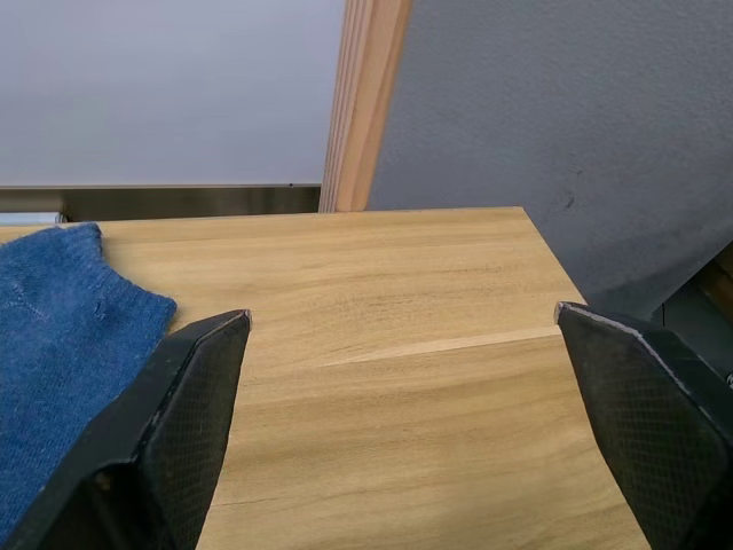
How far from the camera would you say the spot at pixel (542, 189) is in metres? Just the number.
0.614
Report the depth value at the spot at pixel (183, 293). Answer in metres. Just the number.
0.208
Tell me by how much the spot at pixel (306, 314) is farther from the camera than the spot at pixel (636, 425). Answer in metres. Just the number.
0.134
